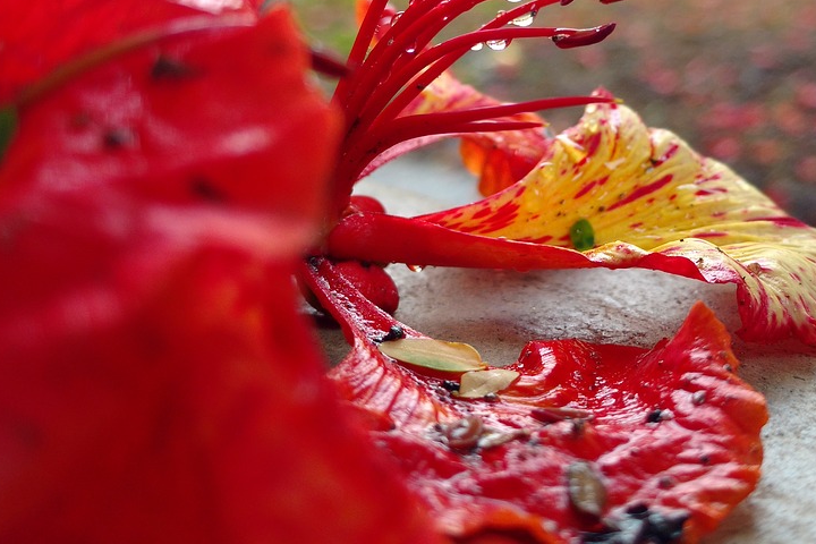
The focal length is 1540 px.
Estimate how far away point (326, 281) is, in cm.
14.8
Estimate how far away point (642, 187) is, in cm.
16.1
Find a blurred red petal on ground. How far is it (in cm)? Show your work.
Position in the image: (563, 432)
Edge pixels: (341, 389), (759, 459)
Size in the image = sqrt((759 - 341)**2 + (459 - 389)**2) = 424 px
True size ~ 3.4 cm
Distance = focal length * true size / size in the image = 1540 * 3.4 / 424 = 12.3 cm
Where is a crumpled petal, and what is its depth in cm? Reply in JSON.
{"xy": [683, 230], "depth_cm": 15.8}
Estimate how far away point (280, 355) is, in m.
0.09
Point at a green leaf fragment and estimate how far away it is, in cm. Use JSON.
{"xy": [433, 354], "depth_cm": 13.8}
